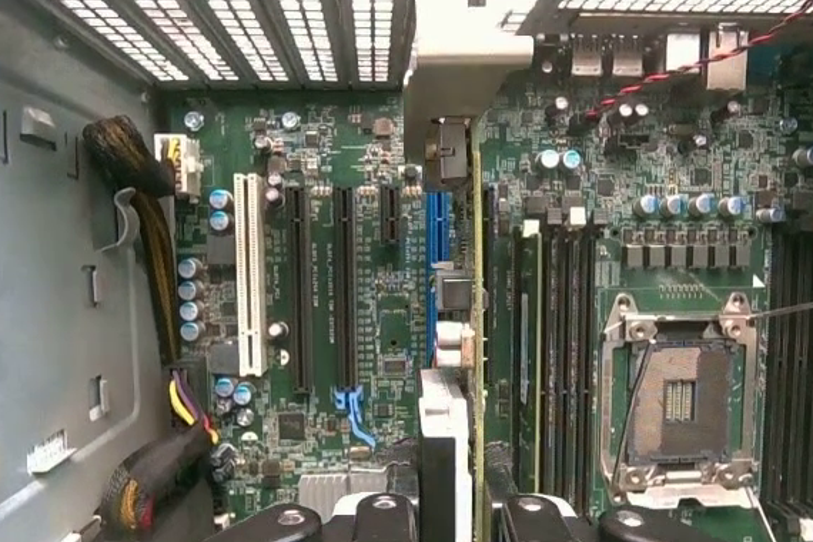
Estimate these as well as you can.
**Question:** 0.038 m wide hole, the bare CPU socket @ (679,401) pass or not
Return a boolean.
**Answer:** False

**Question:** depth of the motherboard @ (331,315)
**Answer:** 0.253 m.

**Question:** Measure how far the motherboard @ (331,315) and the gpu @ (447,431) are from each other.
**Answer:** 0.136 m.

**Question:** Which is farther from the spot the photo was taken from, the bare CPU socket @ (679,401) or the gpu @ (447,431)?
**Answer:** The bare CPU socket.

